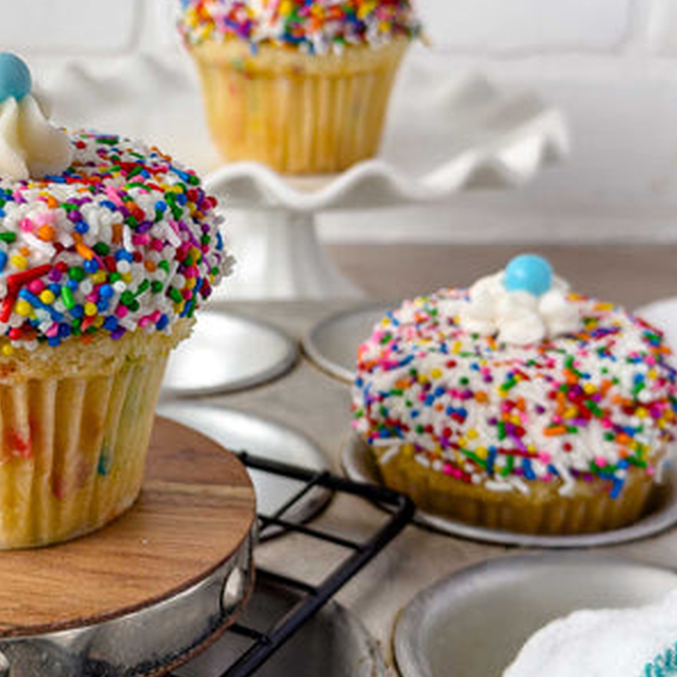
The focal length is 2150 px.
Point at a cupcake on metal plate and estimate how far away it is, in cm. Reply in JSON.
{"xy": [520, 403], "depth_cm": 48.1}
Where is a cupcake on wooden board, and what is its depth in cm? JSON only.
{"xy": [1, 312], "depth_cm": 39.7}
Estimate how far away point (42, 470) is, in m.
0.427
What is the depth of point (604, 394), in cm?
48.2
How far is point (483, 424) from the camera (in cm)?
48.3
